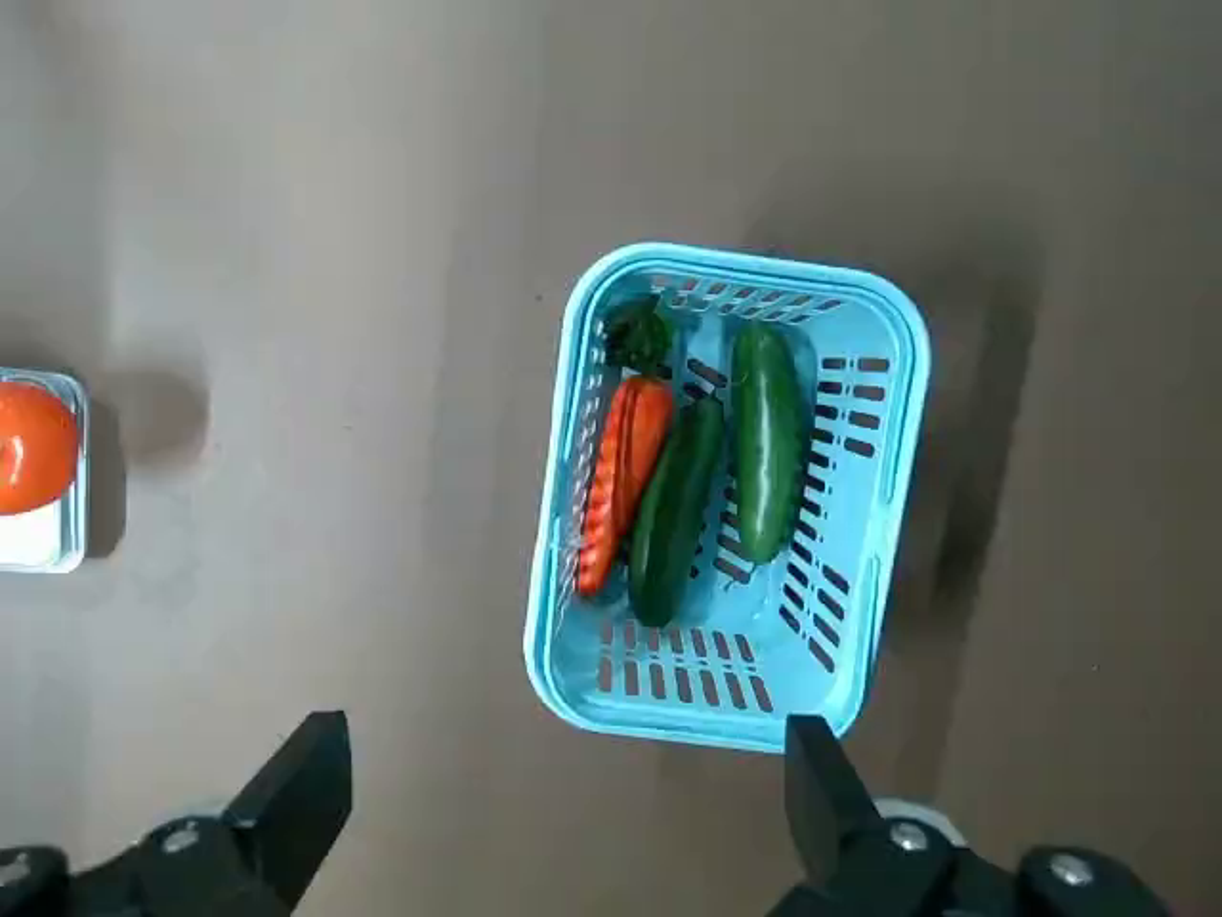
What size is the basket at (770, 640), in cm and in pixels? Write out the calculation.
Real span ≈ 27.2 cm
Edges: (696, 742), (757, 257)
Span in the image = √((757 − 696)² + (742 − 257)²) = 489 px
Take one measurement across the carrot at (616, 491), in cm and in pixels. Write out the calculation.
Real span ≈ 16.6 cm
Edges: (587, 594), (649, 379)
Span in the image = √((649 − 587)² + (594 − 379)²) = 224 px
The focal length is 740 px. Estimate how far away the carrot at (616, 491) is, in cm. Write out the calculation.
Depth = focal length × real span / span in the image = 740 × 16.6 / 224 = 54.8 cm
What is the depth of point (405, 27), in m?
0.511
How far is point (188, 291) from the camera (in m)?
0.535
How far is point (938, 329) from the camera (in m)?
0.546
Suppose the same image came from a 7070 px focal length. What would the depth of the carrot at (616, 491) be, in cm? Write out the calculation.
Depth = focal length × real span / span in the image = 7070 × 16.6 / 224 = 523.9 cm
